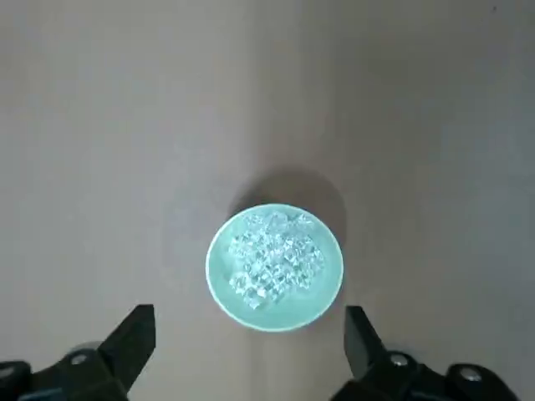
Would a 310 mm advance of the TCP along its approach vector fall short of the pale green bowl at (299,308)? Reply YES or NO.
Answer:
NO
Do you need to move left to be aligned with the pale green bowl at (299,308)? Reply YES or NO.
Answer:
NO
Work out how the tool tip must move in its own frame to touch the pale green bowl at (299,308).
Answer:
38 mm right / 84 mm down / 182 mm forward
